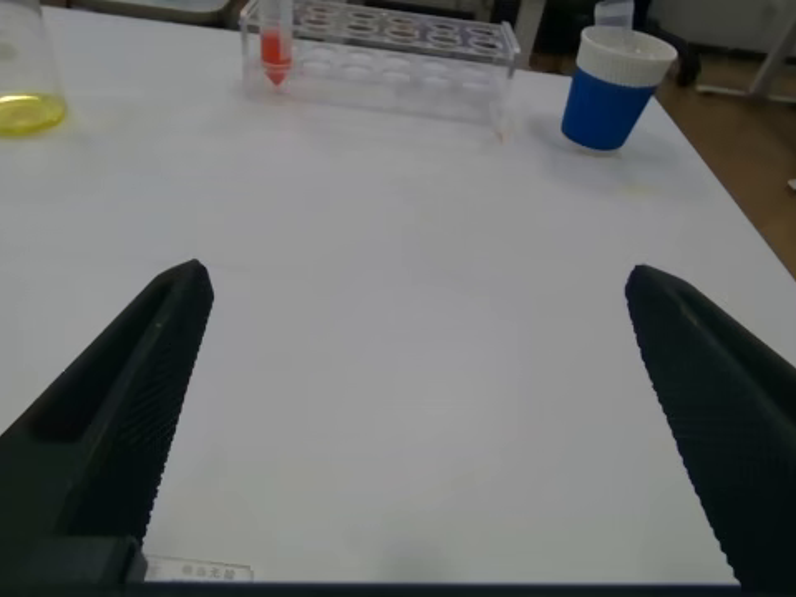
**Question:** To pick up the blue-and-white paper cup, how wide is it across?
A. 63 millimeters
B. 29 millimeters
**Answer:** A

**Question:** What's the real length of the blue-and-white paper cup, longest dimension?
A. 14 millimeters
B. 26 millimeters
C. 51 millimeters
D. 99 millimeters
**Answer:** D

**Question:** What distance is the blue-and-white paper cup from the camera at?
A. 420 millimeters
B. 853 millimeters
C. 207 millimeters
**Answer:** A

